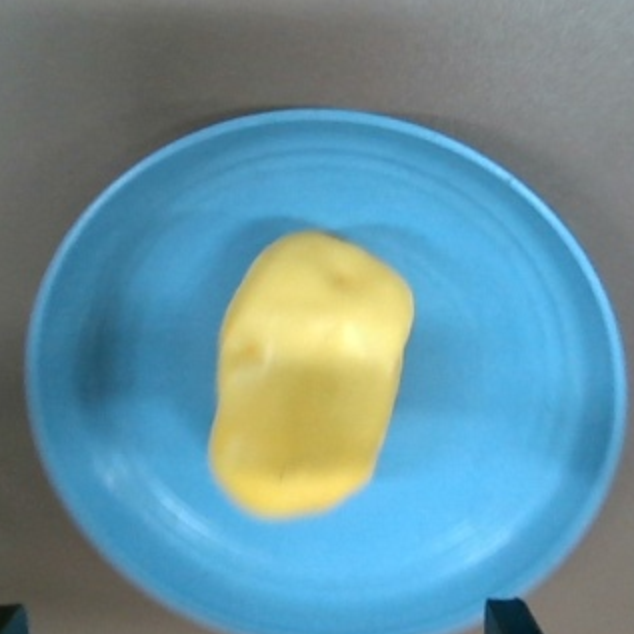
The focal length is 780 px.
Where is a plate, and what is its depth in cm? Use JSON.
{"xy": [489, 487], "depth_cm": 28.1}
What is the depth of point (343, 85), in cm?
24.8
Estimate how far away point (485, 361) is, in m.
0.270
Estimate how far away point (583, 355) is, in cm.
25.9
